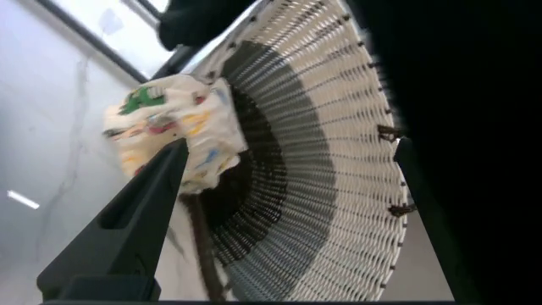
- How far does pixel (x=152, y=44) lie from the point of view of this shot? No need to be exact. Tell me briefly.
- Roughly 73 centimetres.
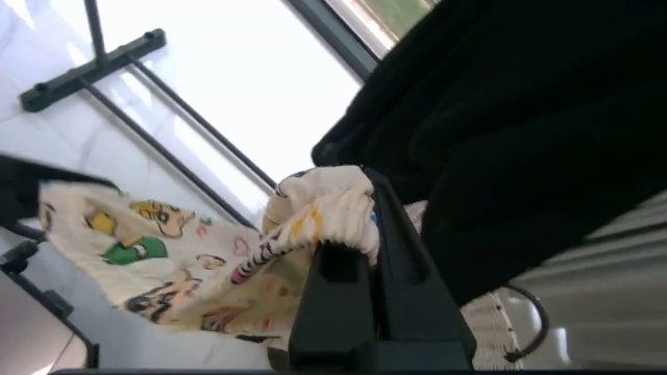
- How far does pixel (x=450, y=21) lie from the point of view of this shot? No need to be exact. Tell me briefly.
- Roughly 54 centimetres.
